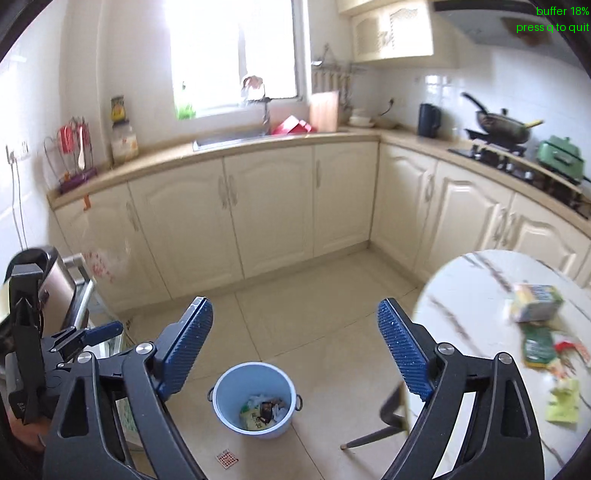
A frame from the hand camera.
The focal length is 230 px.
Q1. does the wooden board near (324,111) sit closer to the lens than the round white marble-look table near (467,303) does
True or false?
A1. false

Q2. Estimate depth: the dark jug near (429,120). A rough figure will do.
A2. 126 centimetres

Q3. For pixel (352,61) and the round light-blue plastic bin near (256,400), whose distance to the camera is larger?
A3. pixel (352,61)

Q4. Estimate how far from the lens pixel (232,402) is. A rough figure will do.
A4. 69 centimetres

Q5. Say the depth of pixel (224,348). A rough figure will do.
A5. 101 centimetres

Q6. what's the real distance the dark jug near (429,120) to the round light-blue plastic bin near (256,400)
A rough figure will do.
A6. 186 centimetres

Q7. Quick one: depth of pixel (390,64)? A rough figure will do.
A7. 135 centimetres

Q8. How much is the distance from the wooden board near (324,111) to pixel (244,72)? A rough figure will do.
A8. 68 centimetres

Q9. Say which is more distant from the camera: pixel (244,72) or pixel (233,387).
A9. pixel (244,72)

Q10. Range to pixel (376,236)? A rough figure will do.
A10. 154 centimetres

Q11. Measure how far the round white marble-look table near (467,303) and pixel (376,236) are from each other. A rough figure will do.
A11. 131 centimetres

